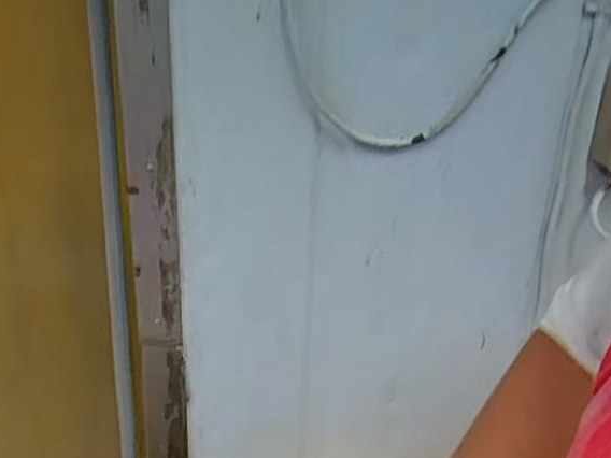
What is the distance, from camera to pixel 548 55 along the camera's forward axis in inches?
27.94

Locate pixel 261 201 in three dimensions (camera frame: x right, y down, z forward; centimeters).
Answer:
(-5.0, -3.2, 77.6)

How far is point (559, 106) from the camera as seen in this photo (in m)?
0.751

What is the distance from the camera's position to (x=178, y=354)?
2.581 feet

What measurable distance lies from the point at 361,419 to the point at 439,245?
10.49 inches

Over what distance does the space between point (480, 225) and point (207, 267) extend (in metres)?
0.329

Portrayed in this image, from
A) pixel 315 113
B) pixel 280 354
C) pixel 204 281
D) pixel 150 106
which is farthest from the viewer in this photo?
pixel 280 354

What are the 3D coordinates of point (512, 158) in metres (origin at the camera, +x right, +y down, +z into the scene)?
(0.239, -0.081, 0.767)

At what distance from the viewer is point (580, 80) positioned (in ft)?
2.444

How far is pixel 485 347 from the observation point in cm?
88.8

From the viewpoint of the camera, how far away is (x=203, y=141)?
2.130 ft

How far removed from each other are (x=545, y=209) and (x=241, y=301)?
0.390m

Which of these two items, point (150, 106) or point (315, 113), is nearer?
point (150, 106)

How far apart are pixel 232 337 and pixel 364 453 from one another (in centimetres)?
26.1

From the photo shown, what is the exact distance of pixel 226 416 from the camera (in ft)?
2.776

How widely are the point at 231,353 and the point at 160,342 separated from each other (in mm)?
97

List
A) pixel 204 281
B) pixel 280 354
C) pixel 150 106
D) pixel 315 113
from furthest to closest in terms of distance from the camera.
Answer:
pixel 280 354 → pixel 204 281 → pixel 315 113 → pixel 150 106

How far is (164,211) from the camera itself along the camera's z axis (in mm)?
706

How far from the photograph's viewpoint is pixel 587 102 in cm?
76.2

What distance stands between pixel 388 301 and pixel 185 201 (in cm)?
28.9

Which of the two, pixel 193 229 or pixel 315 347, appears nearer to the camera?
pixel 193 229

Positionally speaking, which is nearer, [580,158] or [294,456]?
[580,158]

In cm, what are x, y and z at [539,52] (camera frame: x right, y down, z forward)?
(24.7, -18.7, 70.1)
